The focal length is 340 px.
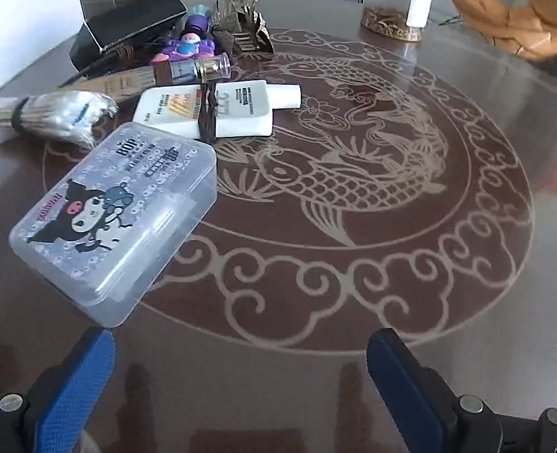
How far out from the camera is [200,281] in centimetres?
14.4

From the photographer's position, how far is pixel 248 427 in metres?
0.109

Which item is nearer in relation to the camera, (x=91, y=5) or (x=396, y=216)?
(x=396, y=216)

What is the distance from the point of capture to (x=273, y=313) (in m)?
0.138

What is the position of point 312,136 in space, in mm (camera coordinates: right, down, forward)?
(22, -57, 211)

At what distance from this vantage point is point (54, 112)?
0.555 feet

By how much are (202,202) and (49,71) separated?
0.276 metres

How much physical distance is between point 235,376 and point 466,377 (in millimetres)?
99

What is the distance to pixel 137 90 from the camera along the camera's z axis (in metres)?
0.212

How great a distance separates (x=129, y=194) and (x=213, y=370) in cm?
7.8

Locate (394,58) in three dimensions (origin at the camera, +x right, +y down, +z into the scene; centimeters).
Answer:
(12.2, -17.0, 30.7)

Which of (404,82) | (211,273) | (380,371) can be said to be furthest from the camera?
(404,82)

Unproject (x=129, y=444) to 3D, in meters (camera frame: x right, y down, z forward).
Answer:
(-0.053, 0.081, 0.099)

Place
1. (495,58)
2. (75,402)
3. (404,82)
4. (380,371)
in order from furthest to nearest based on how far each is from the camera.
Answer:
(495,58)
(404,82)
(380,371)
(75,402)

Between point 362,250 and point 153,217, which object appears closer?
point 153,217

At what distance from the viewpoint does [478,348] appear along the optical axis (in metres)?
0.131

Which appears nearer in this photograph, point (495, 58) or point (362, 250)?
point (362, 250)

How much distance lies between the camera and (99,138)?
0.659ft

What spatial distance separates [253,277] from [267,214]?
1.42 inches

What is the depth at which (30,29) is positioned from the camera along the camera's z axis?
255 mm

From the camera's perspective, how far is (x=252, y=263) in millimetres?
152

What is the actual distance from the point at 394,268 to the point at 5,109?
0.909 ft

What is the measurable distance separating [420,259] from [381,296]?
0.104ft
